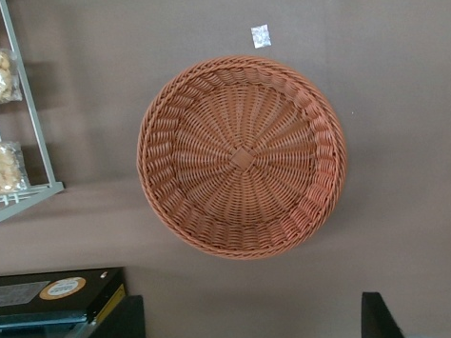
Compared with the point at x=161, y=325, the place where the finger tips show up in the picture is higher.
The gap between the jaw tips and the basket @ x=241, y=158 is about 404 mm.
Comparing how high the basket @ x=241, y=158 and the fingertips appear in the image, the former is higher.
